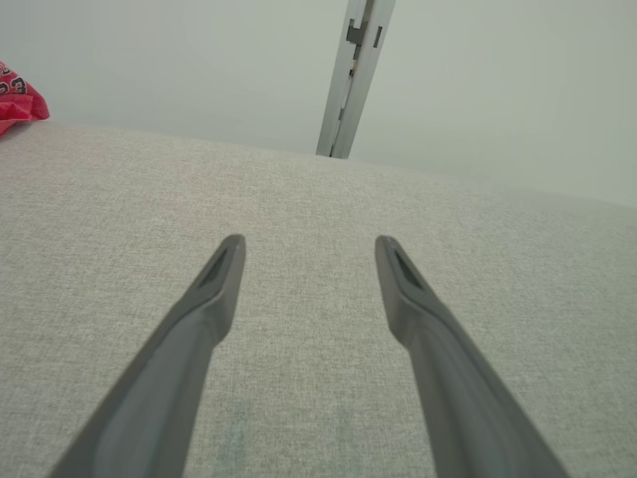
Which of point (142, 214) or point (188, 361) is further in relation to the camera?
point (142, 214)

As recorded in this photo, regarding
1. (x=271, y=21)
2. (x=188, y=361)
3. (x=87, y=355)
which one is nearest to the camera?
(x=188, y=361)

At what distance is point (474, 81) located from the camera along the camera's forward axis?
0.66m

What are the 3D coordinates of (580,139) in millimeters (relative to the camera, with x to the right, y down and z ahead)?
(633, -240, 786)

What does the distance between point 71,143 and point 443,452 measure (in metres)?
0.39

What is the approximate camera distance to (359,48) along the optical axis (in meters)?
0.60

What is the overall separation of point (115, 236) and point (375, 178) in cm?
27.3

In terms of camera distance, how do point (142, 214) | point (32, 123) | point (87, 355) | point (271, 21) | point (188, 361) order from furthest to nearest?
point (271, 21) > point (32, 123) > point (142, 214) > point (87, 355) > point (188, 361)

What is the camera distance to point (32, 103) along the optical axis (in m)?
0.35

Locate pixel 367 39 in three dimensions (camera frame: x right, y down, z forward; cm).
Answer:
(9.0, -36.8, 58.2)

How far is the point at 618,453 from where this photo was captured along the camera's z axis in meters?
0.18

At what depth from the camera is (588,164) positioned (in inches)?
32.91

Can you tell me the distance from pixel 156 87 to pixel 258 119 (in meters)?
0.20

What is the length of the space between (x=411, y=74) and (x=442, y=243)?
48.2cm

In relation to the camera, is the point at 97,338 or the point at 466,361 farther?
the point at 97,338

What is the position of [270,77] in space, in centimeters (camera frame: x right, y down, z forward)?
(-9.1, -30.7, 59.4)

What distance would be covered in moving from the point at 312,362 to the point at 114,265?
137mm

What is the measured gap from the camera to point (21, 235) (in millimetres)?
198

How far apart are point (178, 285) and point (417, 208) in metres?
0.24

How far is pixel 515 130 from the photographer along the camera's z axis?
29.35 inches

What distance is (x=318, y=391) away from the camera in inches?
6.63

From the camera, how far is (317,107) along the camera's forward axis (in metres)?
0.64

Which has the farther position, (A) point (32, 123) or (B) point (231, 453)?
(A) point (32, 123)
